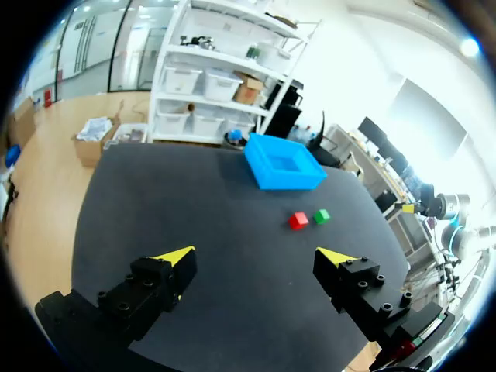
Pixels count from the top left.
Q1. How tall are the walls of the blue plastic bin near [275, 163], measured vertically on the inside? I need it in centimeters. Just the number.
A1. 6.8

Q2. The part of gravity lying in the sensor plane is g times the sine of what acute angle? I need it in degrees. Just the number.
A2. 49

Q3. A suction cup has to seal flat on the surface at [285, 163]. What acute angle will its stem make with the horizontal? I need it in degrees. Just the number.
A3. 88

